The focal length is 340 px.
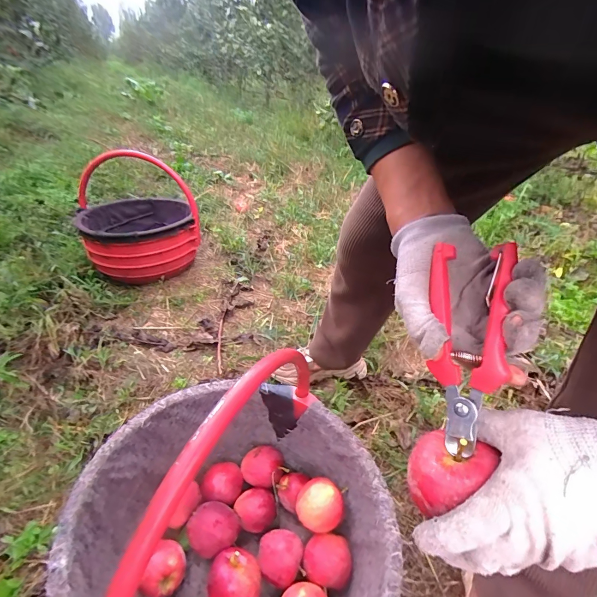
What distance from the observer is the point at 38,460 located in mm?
657

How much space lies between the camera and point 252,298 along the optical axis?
112.6 cm

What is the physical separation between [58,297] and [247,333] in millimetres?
563

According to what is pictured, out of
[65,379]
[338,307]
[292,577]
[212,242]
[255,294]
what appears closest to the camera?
[292,577]

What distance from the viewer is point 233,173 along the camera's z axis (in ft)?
7.74

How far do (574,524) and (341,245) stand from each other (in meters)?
0.45

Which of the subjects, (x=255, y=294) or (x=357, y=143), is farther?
(x=255, y=294)

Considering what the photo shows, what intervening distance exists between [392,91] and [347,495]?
53.1 cm

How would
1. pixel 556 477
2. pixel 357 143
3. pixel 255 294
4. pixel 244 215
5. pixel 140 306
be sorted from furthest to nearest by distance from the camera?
1. pixel 244 215
2. pixel 255 294
3. pixel 140 306
4. pixel 357 143
5. pixel 556 477

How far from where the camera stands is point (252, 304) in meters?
1.09

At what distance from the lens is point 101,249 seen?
1.04 metres

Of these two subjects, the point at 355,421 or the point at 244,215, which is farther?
the point at 244,215

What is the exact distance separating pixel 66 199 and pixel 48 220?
183 millimetres

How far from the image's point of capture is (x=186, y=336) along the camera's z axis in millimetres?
932

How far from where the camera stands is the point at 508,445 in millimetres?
221

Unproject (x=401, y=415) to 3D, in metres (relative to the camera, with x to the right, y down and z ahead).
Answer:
(0.233, 0.266, 0.777)

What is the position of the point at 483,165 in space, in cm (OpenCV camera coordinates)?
(23.1, -16.6, 42.6)

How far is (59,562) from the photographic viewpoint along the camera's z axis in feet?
1.17

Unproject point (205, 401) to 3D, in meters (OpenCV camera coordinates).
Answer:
(-0.148, 0.163, 0.542)

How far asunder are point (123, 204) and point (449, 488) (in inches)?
55.17

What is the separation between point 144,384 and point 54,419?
7.25 inches

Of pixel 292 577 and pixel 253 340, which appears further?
pixel 253 340

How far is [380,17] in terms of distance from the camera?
0.569 ft
